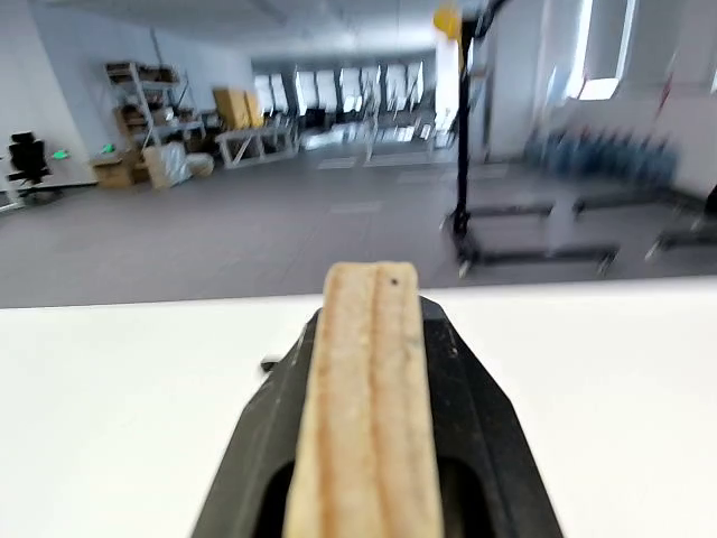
Can you tell how far the short crossbar at [365, 414] is from the camera?
1. 106 millimetres
2. 383 millimetres
3. 202 millimetres
4. 56 millimetres
Answer: 4. 56 millimetres
Point [425, 397] — depth?
1. 35 millimetres
2. 59 millimetres
3. 99 millimetres
Answer: 2. 59 millimetres
Where along the depth axis is point [390, 288], counting from the camera?
1. 74 millimetres
2. 122 millimetres
Answer: 1. 74 millimetres
